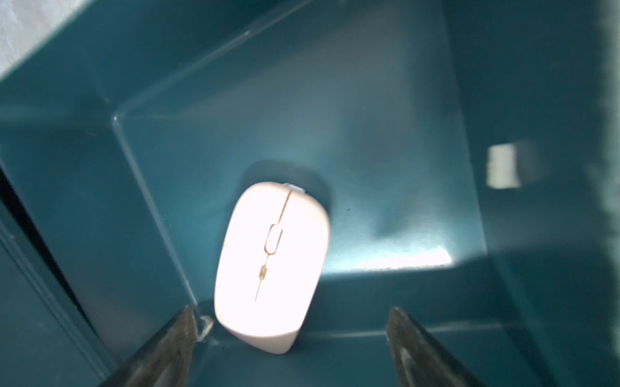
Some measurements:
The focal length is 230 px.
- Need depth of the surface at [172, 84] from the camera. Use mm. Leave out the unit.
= 136
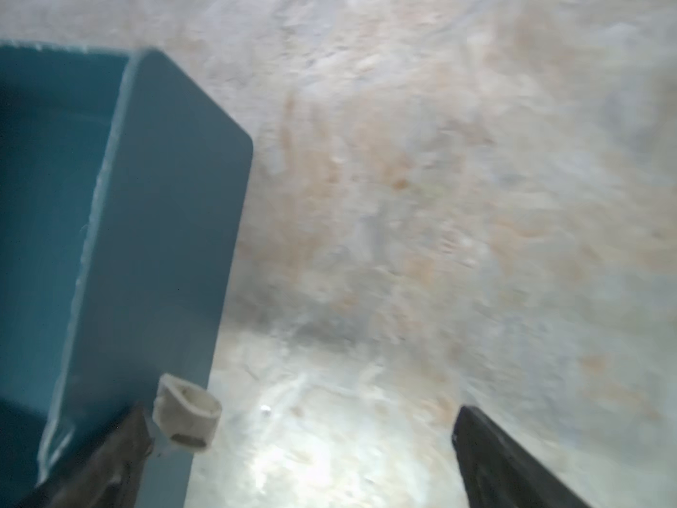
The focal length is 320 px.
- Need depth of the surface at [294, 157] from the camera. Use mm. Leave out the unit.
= 132
